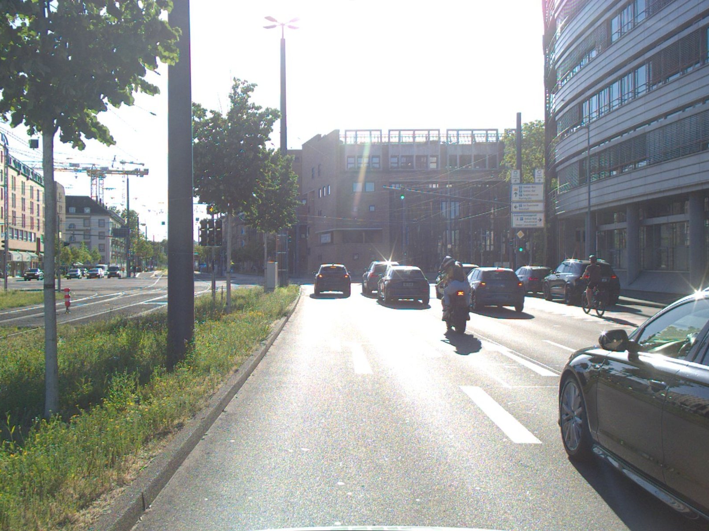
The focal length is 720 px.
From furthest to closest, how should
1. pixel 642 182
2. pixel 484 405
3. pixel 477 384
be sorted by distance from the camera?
pixel 642 182 → pixel 477 384 → pixel 484 405

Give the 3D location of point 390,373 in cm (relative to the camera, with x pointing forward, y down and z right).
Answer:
(1014, 146, 51)

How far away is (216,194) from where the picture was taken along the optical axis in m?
16.9

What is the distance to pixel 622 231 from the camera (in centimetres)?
3970

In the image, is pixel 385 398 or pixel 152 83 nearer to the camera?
pixel 152 83

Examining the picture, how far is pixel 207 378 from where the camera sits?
865 cm

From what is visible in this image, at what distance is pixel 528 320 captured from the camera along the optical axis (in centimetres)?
2040

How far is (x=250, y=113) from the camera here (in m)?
17.0

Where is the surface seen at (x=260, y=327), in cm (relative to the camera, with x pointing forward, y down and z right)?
(1475, 121, -194)

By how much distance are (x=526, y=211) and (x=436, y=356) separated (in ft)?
129

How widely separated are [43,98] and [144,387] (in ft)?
10.1

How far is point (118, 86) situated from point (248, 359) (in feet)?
16.1

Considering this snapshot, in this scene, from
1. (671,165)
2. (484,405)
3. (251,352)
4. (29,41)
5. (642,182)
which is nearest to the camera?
(29,41)

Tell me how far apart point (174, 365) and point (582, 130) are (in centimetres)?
3675

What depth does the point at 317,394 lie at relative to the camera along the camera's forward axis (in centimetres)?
842

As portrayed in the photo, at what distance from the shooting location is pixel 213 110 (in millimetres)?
17367

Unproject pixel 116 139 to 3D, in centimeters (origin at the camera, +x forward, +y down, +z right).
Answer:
(665, -112, -222)

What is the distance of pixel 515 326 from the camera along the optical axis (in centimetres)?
1829

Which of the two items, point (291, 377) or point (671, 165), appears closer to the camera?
point (291, 377)

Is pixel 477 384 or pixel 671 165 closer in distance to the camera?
pixel 477 384

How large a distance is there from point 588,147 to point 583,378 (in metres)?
36.2

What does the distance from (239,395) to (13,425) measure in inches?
102

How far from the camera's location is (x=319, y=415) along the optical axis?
23.7ft
